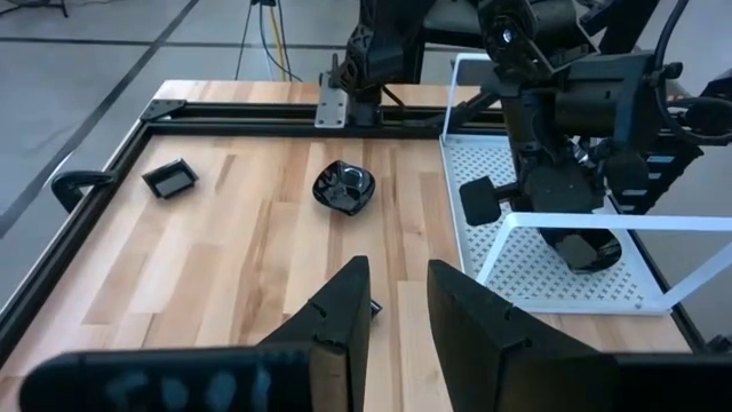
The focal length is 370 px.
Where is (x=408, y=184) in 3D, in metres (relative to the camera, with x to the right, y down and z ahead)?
(0.060, -0.037, 0.563)

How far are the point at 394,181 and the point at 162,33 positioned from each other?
3.110m

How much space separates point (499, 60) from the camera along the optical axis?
1.121 ft

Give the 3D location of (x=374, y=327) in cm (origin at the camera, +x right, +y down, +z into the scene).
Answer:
(0.6, 13.1, 40.9)

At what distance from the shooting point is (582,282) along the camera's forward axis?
452mm

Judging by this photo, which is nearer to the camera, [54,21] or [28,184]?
[28,184]

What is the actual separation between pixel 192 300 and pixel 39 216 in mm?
1735

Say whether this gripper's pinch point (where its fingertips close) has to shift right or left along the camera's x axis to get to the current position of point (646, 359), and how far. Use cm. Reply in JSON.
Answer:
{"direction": "right", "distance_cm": 1.7}

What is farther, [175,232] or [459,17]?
[459,17]

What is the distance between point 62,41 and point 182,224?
10.664 ft

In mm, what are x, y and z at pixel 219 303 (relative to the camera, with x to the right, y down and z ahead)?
(-172, 108, 424)

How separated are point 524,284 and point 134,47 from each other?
322.5cm

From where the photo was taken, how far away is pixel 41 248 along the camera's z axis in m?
1.501

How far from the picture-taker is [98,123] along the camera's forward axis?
2.090 meters

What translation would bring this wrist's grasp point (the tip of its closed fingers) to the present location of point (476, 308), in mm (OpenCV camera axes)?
(11, 1, -35)

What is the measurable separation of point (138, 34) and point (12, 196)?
5.618 ft

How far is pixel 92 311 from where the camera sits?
0.412 meters

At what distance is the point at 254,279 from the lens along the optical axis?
44.6cm

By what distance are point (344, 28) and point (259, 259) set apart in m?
2.907

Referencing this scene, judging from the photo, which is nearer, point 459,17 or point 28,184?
point 459,17

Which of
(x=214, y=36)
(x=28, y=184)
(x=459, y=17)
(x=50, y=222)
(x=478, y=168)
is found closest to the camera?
(x=478, y=168)

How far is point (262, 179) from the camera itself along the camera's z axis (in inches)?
22.11

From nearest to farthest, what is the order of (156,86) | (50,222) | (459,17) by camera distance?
(459,17), (50,222), (156,86)

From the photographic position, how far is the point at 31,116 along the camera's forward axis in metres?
2.112

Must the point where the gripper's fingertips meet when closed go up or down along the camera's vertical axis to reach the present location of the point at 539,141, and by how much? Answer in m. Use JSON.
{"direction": "up", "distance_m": 0.085}

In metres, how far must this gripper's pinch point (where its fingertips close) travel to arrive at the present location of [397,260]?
0.364

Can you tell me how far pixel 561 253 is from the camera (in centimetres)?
45.3
